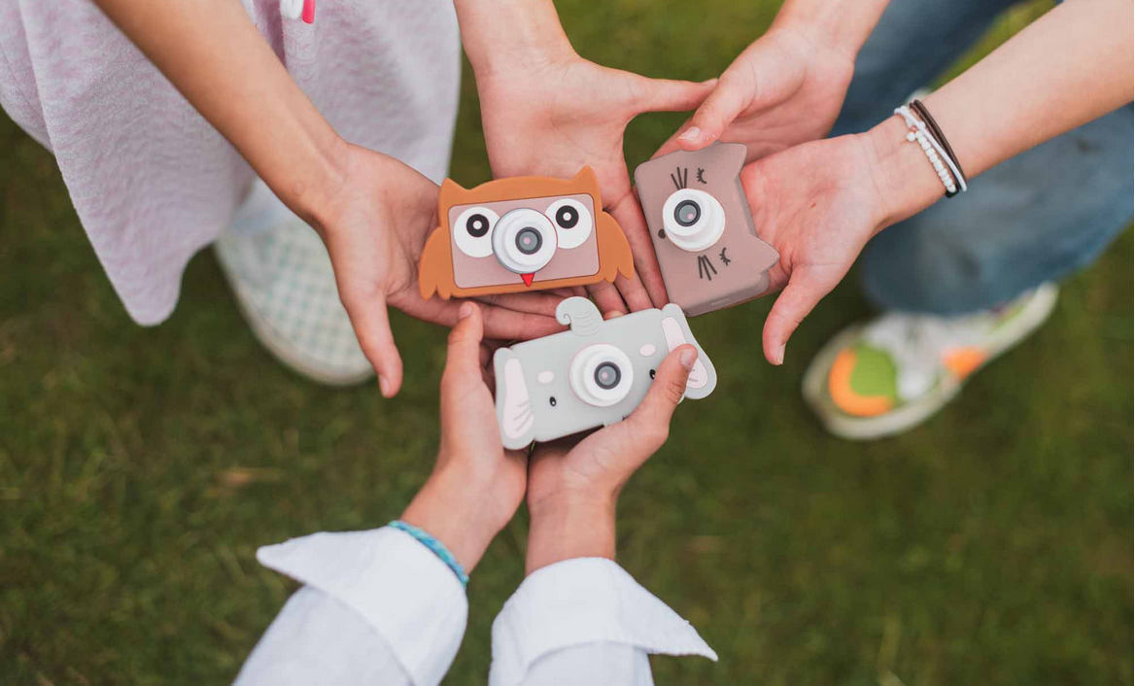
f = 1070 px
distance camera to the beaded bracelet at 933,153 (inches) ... 22.5
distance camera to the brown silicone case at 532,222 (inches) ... 21.5
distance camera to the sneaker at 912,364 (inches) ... 30.0
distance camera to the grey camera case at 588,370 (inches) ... 21.5
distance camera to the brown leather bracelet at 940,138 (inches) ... 22.4
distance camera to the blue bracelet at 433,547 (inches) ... 19.1
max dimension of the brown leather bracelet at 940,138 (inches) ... 2.1
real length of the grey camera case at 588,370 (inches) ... 4.2
